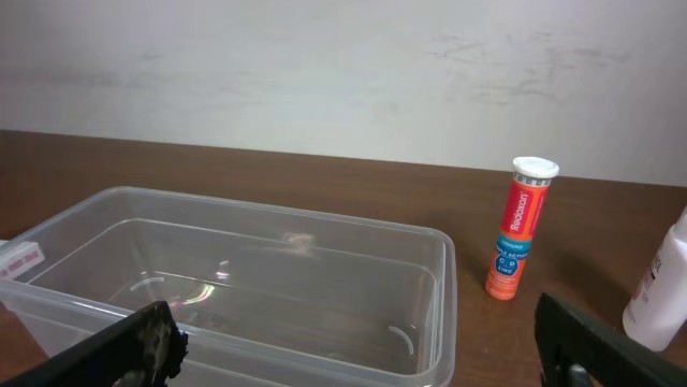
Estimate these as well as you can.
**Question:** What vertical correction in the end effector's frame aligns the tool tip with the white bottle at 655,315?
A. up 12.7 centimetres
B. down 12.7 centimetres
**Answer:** B.

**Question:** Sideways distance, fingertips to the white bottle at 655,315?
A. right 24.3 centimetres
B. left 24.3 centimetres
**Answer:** A.

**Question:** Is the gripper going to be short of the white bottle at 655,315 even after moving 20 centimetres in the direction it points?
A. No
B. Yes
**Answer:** A.

